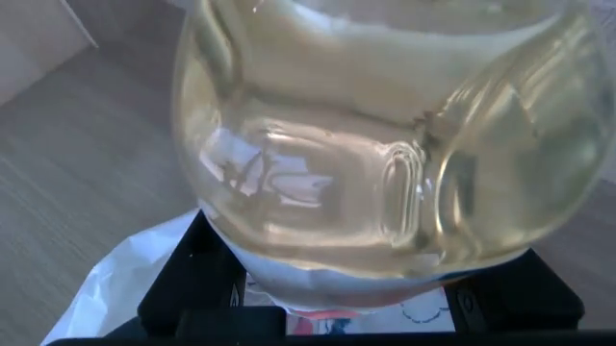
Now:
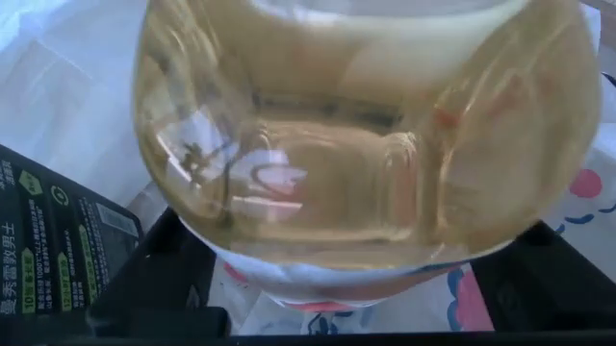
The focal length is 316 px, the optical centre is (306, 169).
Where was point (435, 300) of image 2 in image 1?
out of view
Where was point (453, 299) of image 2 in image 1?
out of view
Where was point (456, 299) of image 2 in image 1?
out of view
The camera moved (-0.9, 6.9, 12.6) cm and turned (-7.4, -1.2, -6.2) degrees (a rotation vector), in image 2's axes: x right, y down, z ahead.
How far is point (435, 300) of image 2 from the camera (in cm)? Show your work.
Match in image 1: out of view, so can't triangulate
Estimated depth ~ 14.1 cm
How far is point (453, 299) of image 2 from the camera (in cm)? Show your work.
Match in image 1: out of view, so can't triangulate
Estimated depth ~ 13.9 cm
